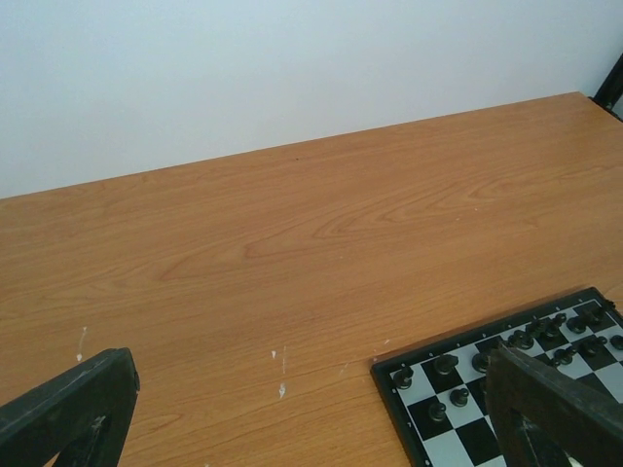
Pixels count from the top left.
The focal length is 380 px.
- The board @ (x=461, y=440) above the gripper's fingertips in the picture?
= No.
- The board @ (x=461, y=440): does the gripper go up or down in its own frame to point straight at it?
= down
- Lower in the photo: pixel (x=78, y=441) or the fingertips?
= Pixel (x=78, y=441).
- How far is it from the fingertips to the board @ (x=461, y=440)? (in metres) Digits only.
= 0.310
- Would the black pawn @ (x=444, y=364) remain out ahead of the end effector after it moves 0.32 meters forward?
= No.
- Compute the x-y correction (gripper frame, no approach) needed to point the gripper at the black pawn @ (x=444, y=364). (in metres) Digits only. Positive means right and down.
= (0.130, 0.197)
